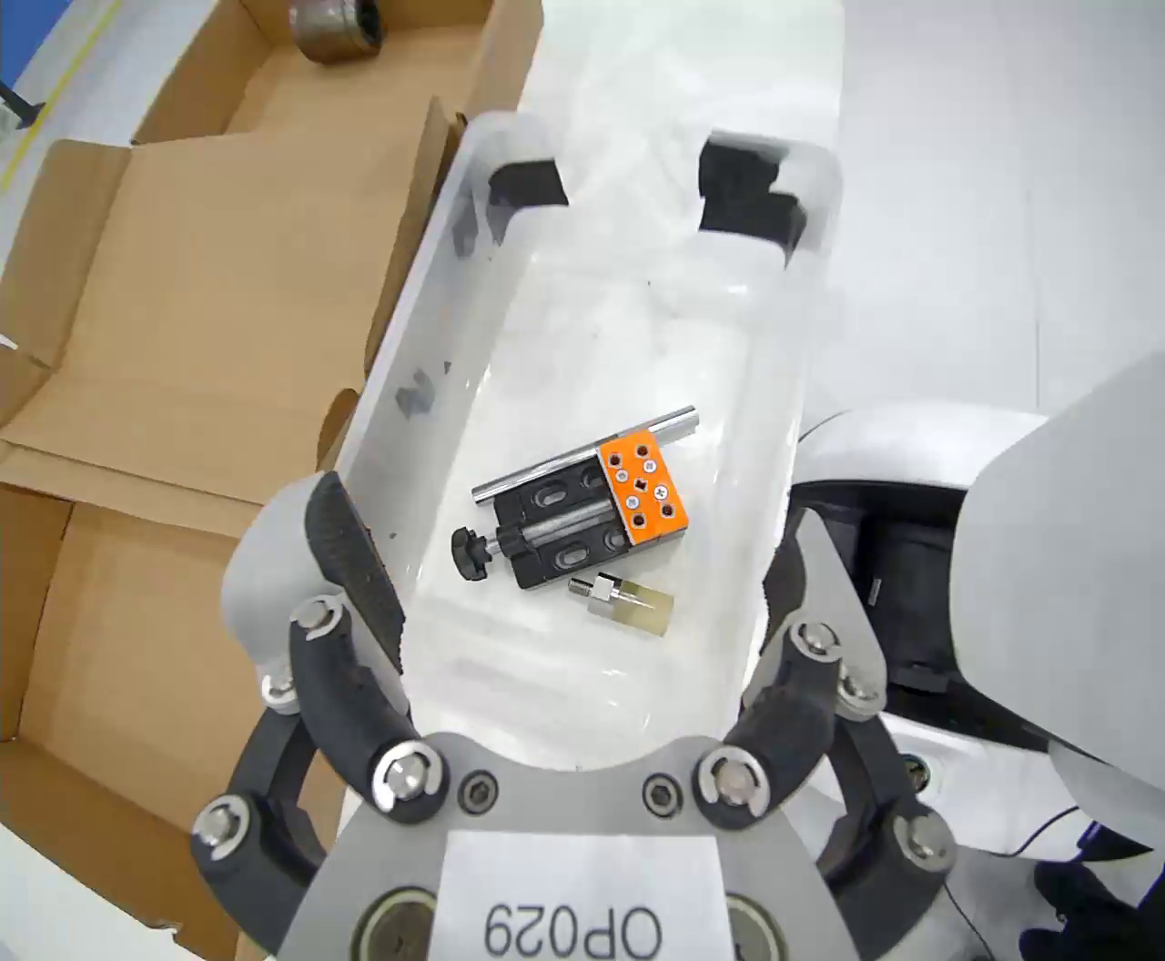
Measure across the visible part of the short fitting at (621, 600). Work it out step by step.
True size ~ 6.5 cm
Edges: (567, 583), (670, 617)
Size in the image = sqrt((670 - 567)**2 + (617 - 583)**2) = 108 px
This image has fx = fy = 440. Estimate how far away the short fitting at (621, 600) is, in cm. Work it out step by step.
Depth = focal length * true size / size in the image = 440 * 6.5 / 108 = 26.5 cm
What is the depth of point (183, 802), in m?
0.281
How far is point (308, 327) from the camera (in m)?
0.281
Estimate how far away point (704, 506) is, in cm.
27.2
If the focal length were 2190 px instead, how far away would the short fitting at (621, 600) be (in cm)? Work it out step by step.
Depth = focal length * true size / size in the image = 2190 * 6.5 / 108 = 131.8 cm
